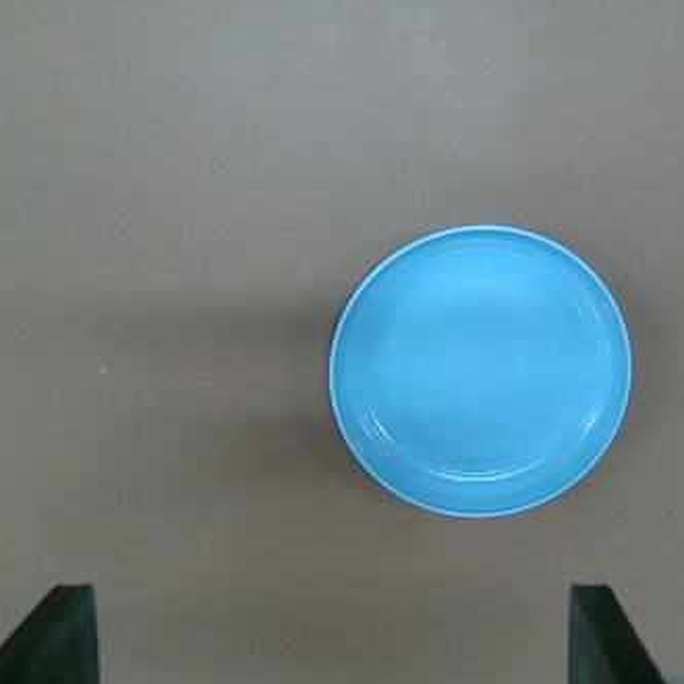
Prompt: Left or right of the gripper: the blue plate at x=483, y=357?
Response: Right.

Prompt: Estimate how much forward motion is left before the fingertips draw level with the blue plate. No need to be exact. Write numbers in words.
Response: Three hundred seventy-five millimetres.

